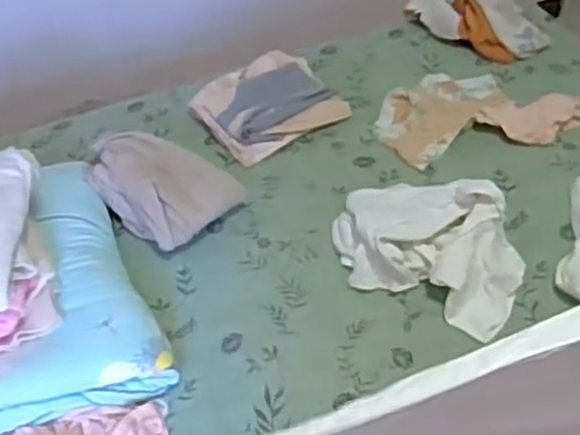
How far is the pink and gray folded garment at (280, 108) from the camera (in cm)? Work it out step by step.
Edge pixels: (188, 104), (350, 115)
Real span ≈ 32.8 cm
Span in the image = √((350 - 188)² + (115 - 104)²) = 162 px
Focal length ≈ 780 px
Depth = focal length × real span / span in the image = 780 × 32.8 / 162 = 157.9 cm
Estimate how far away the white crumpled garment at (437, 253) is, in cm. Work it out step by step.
Edge pixels: (340, 260), (523, 260)
Real span ≈ 29.1 cm
Span in the image = 523 - 340 = 183 px
Depth = focal length × real span / span in the image = 780 × 29.1 / 183 = 124.0 cm
